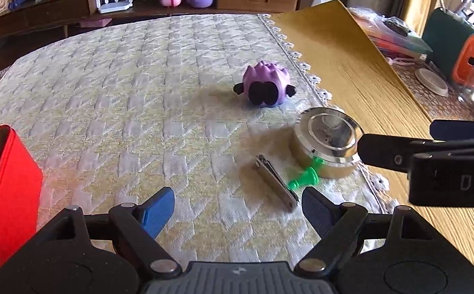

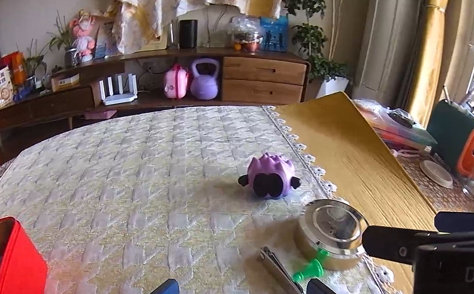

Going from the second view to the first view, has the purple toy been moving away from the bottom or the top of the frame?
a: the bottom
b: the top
a
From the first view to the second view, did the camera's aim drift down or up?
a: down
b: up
b
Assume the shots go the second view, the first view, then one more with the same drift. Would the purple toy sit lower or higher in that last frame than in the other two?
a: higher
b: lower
a
